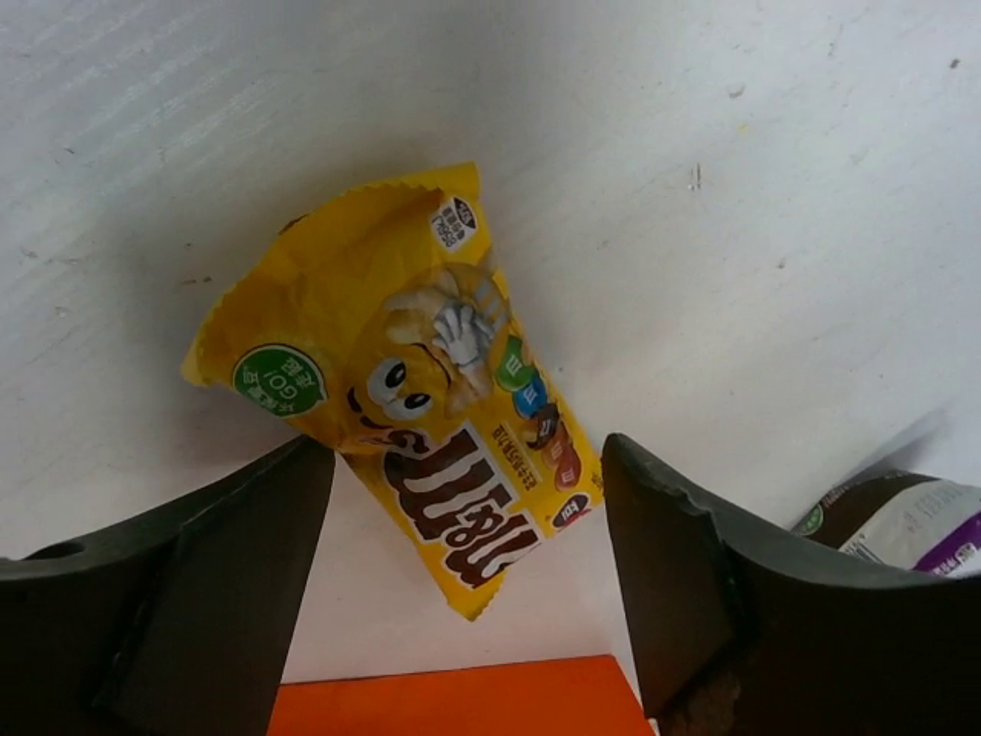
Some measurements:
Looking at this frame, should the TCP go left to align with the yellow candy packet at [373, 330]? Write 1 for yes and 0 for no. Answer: 1
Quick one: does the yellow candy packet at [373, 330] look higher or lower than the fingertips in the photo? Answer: higher
